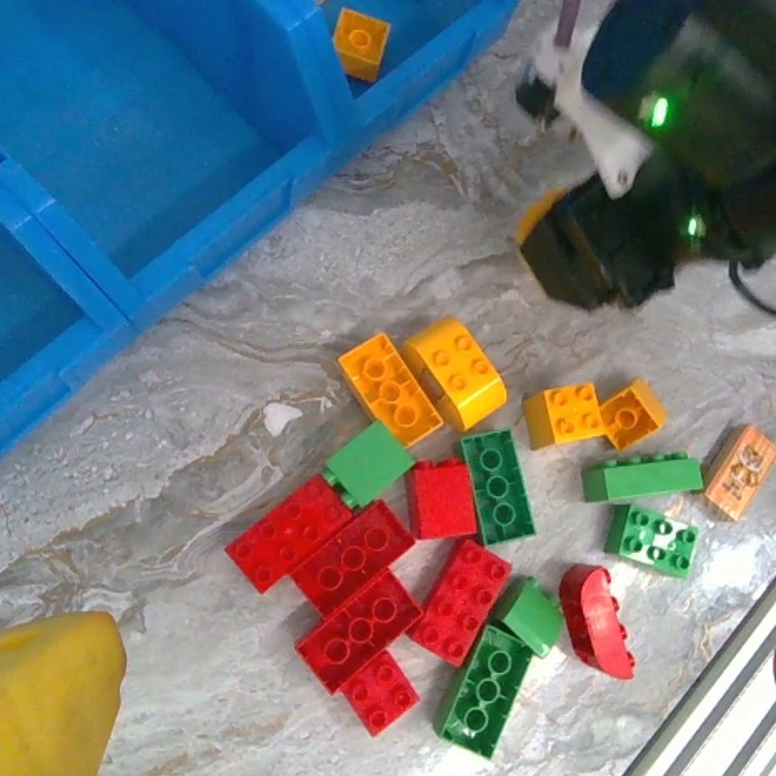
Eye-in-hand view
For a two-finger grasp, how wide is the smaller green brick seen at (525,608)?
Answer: The estimated width of the smaller green brick seen at (525,608) is 3.9 centimeters.
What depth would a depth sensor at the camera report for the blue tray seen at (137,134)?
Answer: The camera is separated from the blue tray seen at (137,134) by 39.1 centimeters.
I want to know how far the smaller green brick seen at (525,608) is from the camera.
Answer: The smaller green brick seen at (525,608) lies at roughly 36.3 centimeters from the camera.
